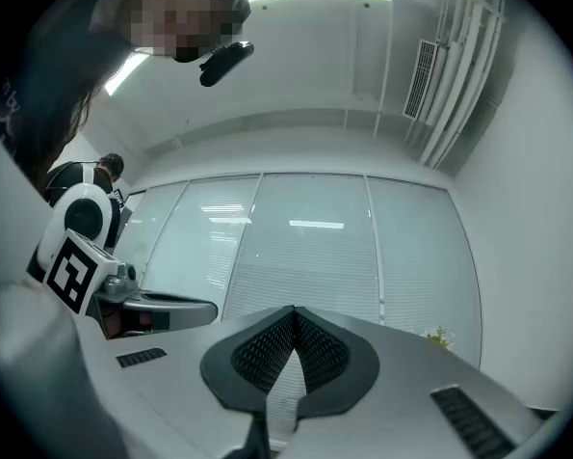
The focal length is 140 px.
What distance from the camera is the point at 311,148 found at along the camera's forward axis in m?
1.55

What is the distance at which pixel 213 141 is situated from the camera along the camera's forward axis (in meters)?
2.08

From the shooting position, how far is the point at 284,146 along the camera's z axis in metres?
1.65

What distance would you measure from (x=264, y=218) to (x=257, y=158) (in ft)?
2.80

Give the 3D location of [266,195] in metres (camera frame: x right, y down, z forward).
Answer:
(-0.184, -0.310, 1.298)

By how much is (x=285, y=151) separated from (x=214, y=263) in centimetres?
138.6

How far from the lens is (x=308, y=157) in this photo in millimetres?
1467

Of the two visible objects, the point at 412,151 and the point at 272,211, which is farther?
the point at 412,151

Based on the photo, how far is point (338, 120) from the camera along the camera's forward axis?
169.7 cm

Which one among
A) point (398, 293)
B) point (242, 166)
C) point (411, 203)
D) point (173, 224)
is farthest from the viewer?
point (242, 166)

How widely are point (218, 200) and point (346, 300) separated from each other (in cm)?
139.4

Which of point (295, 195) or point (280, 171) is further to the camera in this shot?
point (280, 171)

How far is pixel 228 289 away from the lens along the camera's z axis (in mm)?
924

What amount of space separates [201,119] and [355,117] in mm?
2261

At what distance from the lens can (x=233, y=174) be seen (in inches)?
59.52

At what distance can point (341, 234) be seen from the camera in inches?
39.98

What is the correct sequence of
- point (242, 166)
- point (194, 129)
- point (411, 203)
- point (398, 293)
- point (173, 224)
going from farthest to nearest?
point (194, 129), point (242, 166), point (173, 224), point (411, 203), point (398, 293)

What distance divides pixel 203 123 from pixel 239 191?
1.60 metres

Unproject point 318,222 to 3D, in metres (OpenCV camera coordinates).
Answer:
(0.243, -0.056, 1.093)

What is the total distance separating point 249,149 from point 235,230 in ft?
3.85

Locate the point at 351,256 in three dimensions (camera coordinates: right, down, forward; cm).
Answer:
(44.6, 18.7, 92.6)

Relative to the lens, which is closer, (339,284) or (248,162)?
(339,284)

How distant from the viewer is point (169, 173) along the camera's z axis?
187.2 cm
